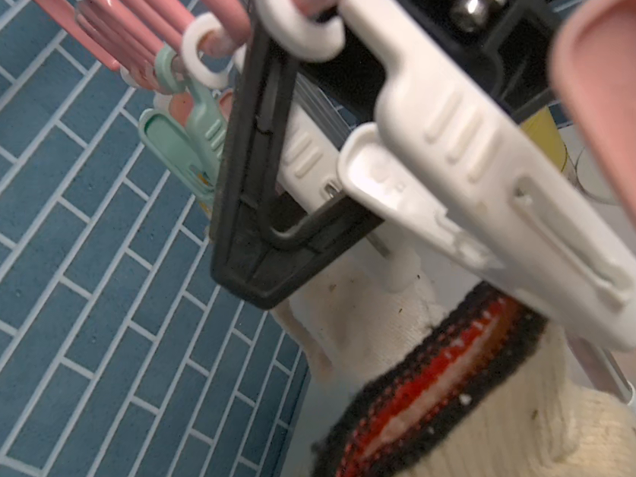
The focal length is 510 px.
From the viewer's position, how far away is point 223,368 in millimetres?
636

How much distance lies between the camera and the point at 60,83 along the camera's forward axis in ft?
1.818

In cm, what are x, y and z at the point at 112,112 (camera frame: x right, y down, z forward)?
(-22.8, -13.0, 59.1)

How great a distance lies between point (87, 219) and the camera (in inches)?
21.58

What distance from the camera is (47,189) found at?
52.6 centimetres

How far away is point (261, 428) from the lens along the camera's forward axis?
0.662 m

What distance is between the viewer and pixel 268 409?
2.217 ft

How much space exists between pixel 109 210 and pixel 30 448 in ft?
0.750

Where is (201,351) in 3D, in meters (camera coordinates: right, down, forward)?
(-0.136, 0.128, 0.618)

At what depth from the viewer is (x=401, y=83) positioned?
73 millimetres

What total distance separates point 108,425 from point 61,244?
174 millimetres

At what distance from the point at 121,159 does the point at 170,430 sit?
28.6 centimetres

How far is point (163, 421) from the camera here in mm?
562

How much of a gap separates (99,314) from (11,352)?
0.085 metres
